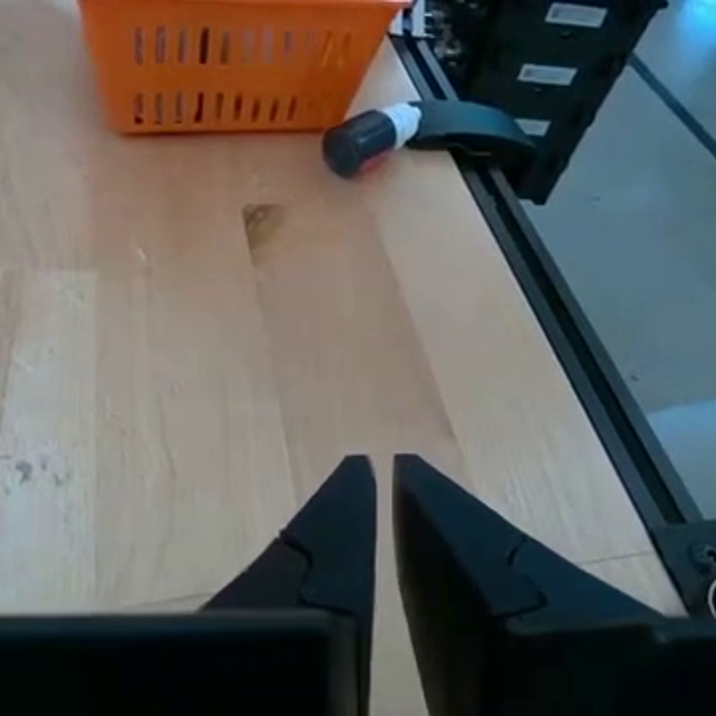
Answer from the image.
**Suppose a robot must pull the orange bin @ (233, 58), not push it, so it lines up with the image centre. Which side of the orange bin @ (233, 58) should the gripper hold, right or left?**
right

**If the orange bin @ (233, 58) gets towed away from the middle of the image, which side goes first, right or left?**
left

